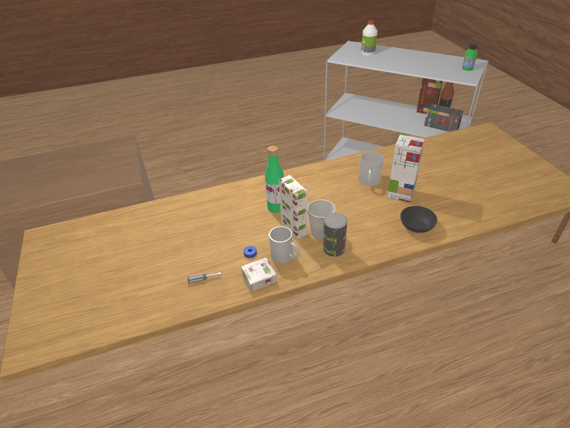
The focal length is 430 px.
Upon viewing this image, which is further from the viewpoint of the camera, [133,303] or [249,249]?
[249,249]

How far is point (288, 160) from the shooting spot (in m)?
2.952

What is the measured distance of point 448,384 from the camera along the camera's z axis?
1.725 meters

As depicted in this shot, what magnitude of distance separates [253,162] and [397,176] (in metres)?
1.690

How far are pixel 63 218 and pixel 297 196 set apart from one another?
133.1cm

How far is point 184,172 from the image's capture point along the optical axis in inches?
113.83

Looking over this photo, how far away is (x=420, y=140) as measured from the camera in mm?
1330

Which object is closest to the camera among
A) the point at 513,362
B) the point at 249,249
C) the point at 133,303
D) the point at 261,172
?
the point at 133,303

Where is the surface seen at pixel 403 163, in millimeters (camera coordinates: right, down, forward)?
(373, -158, 1347)

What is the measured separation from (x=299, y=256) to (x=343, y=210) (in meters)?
0.283

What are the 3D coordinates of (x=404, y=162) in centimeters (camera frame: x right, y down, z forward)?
(37.4, -16.0, 134.5)

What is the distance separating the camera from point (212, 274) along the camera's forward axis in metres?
1.209

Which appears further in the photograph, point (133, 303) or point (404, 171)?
point (404, 171)

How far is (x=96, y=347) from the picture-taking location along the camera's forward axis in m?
1.064

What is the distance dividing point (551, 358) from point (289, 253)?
132.7cm

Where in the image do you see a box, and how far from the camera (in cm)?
(258, 274), 118.2 cm

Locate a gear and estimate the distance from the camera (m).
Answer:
(250,252), 1.268 m

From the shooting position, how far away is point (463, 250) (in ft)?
7.430

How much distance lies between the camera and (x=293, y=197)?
4.002 feet
